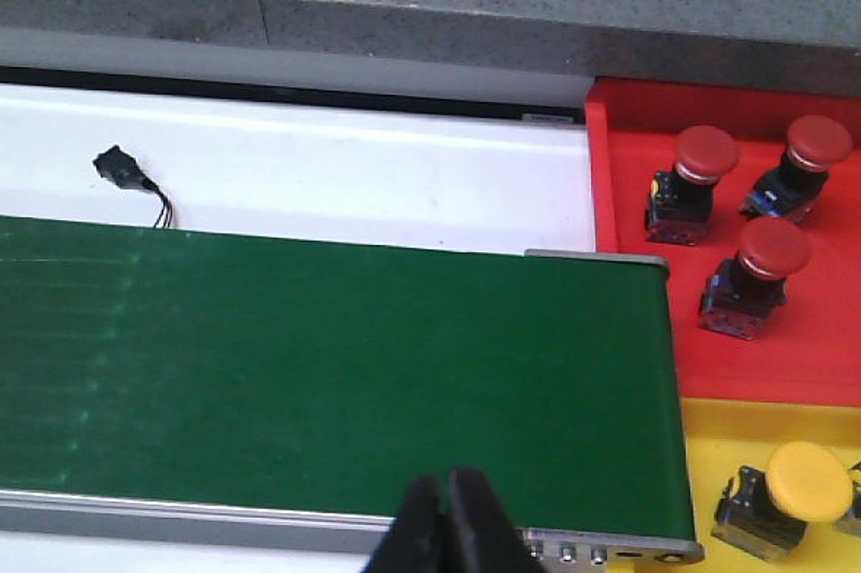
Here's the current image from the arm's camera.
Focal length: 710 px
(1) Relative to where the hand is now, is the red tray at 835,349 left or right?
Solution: Right
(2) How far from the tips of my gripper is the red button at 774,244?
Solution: Roughly 33.2 cm
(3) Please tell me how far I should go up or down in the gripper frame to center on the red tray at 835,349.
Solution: 9.3 cm down
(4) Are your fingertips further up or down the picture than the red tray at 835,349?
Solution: Down
